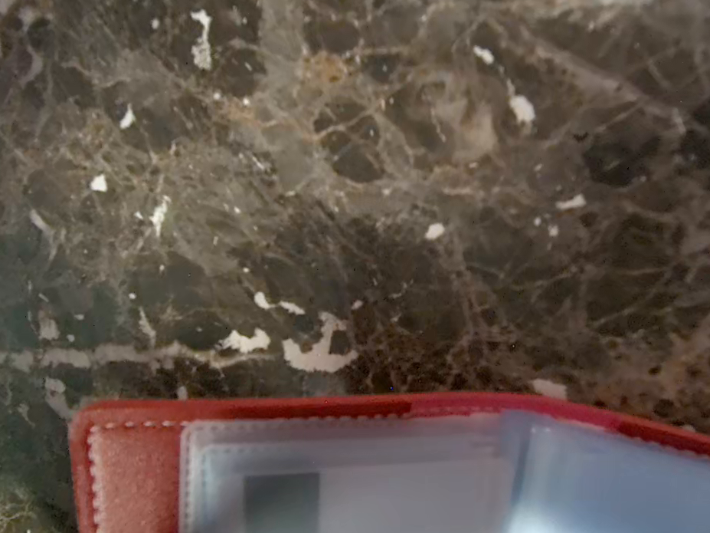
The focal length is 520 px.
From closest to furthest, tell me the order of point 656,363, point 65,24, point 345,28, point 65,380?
point 656,363
point 345,28
point 65,24
point 65,380

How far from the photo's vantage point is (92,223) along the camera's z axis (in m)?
0.16

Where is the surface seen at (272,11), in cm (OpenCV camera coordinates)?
(-1.8, -5.3, 12.5)

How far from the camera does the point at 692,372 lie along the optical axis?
0.09 metres

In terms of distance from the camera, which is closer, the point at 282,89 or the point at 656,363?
the point at 656,363

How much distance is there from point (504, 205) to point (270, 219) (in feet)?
0.19

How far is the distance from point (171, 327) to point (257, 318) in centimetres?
3.0

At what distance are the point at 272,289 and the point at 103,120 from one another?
0.07 metres

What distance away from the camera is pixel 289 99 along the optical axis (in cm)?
12.6

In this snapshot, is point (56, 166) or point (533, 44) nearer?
point (533, 44)

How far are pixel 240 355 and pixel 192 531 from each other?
0.05m

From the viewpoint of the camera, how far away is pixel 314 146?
0.12 meters

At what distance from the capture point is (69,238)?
166mm

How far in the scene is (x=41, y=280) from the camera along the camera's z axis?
6.88 inches

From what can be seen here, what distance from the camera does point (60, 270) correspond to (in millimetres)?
170

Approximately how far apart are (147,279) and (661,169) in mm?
132

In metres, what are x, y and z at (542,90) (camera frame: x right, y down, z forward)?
(0.037, -0.032, 0.099)

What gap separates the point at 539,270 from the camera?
4.04 inches

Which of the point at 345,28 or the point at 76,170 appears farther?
the point at 76,170

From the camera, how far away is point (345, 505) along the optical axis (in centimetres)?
9.4

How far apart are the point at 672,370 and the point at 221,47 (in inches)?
4.79

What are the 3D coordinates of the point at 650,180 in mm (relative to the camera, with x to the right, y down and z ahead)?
(56, -15, 92)

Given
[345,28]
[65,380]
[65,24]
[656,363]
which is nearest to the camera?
[656,363]
